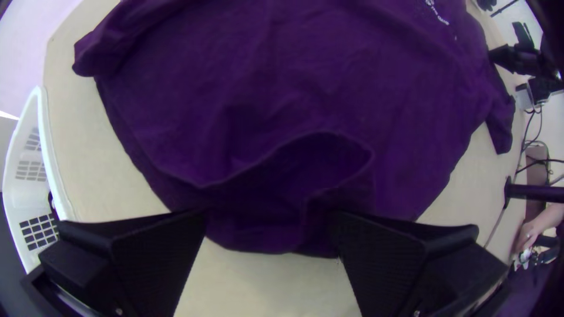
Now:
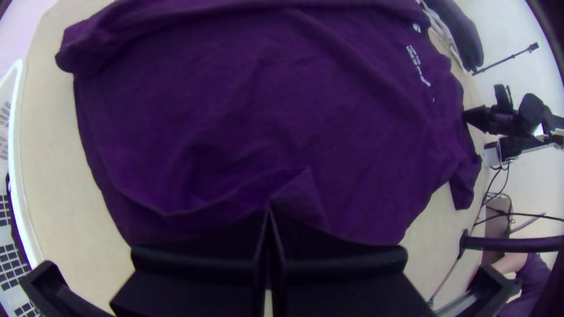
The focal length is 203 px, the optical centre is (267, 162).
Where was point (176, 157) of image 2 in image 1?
[211, 124]
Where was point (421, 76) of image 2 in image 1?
[438, 15]
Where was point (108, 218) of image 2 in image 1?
[154, 197]
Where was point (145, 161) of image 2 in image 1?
[182, 135]
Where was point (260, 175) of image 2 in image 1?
[296, 127]
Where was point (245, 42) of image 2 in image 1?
[256, 9]
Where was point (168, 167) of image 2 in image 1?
[205, 135]
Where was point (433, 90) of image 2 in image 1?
[453, 29]
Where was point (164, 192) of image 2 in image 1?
[205, 159]
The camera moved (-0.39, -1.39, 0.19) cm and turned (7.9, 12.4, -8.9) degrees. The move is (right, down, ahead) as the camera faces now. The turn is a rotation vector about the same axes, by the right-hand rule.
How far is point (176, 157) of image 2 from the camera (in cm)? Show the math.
In image 1: (211, 124)
Lens distortion: too large to triangulate
Depth by eye ≈ 13.6 cm
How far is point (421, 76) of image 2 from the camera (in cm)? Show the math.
In image 1: (438, 15)
Lens distortion: too large to triangulate
Depth by eye ≈ 23.7 cm
